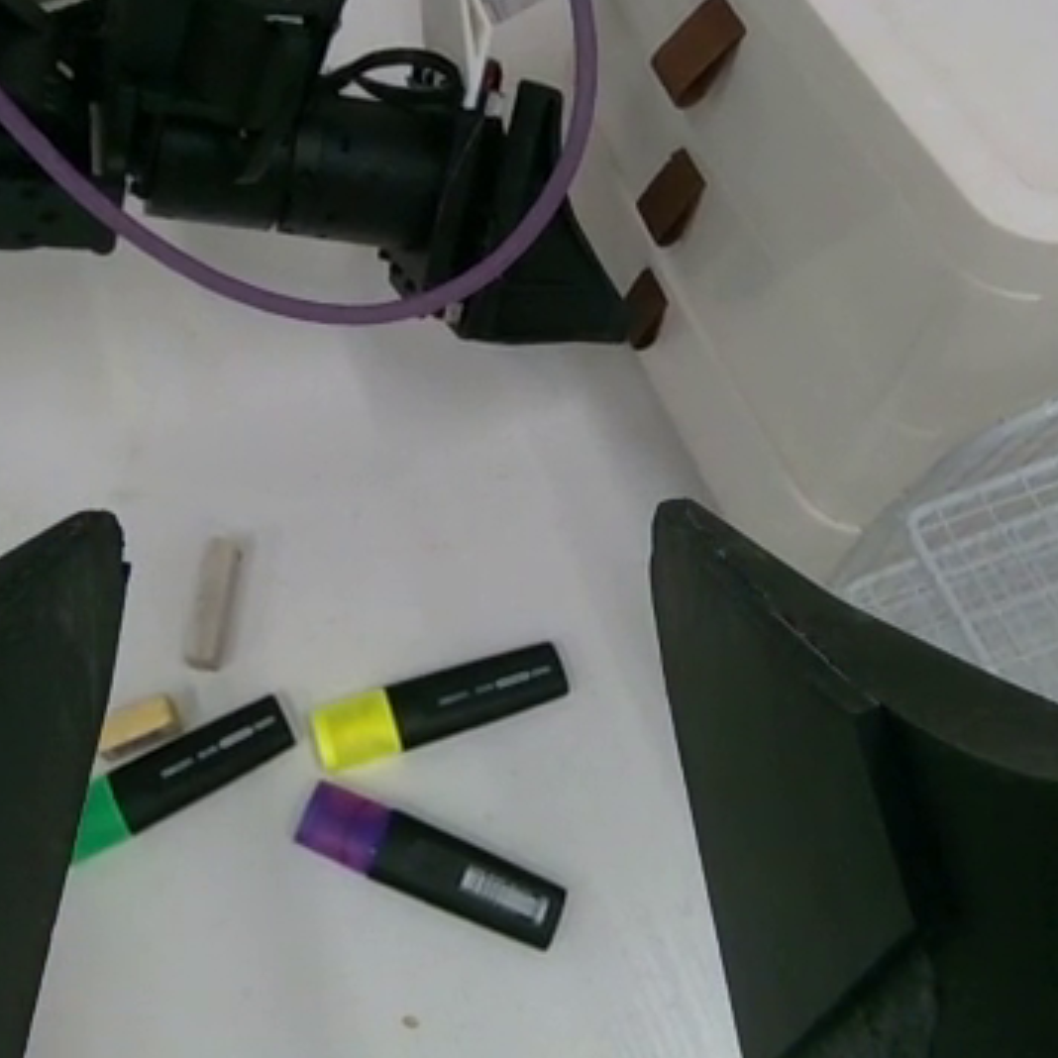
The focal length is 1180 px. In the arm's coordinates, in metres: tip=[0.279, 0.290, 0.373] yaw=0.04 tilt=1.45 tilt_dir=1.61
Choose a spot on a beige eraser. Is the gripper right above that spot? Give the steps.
Beige eraser: at (206, 640)
Going straight down, the gripper lands at: (424, 936)
Offset right in the image ≈ -0.091 m
Offset up in the image ≈ 0.115 m
Image right, in the arm's axes = (cos(yaw), sin(yaw)) = (cos(0.04), sin(0.04)) = (0.999, 0.040)
Image up, in the arm's axes = (-sin(yaw), cos(yaw)) = (-0.040, 0.999)
Move = offset right · image right + offset up · image up = -0.091 · (0.999, 0.040) + 0.115 · (-0.040, 0.999) = (-0.096, 0.111) m
New position = tip + move = (0.279, 0.290) + (-0.096, 0.111) = (0.183, 0.401) m
Length of the move = √((-0.096)² + 0.111²) = 0.147 m
Lined up (within 0.02 m)? 0.147 ≥ 0.02, so no
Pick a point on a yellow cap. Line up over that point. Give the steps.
Yellow cap: at (352, 729)
Going straight down, the gripper lands at: (424, 936)
Offset right in the image ≈ -0.028 m
Offset up in the image ≈ 0.074 m
Image right, in the arm's axes = (cos(yaw), sin(yaw)) = (cos(0.04), sin(0.04)) = (0.999, 0.040)
Image up, in the arm's axes = (-sin(yaw), cos(yaw)) = (-0.040, 0.999)
Move = offset right · image right + offset up · image up = -0.028 · (0.999, 0.040) + 0.074 · (-0.040, 0.999) = (-0.031, 0.073) m
New position = tip + move = (0.279, 0.290) + (-0.031, 0.073) = (0.248, 0.363) m
Length of the move = √((-0.031)² + 0.073²) = 0.079 m
Lined up before moving (within 0.02 m)? 0.079 ≥ 0.02, so no
